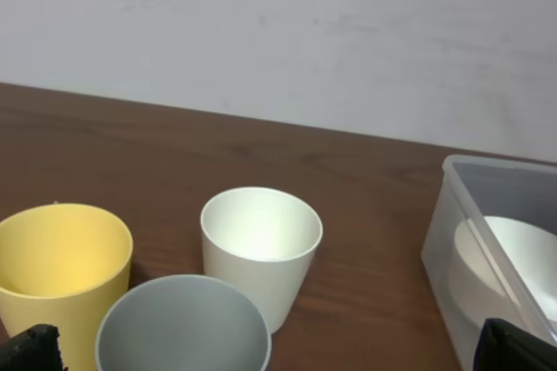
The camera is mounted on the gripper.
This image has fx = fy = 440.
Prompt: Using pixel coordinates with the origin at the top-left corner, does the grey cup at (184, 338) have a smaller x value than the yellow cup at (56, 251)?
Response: No

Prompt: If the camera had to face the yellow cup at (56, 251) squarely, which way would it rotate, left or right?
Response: Left

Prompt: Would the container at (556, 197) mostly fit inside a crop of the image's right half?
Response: Yes

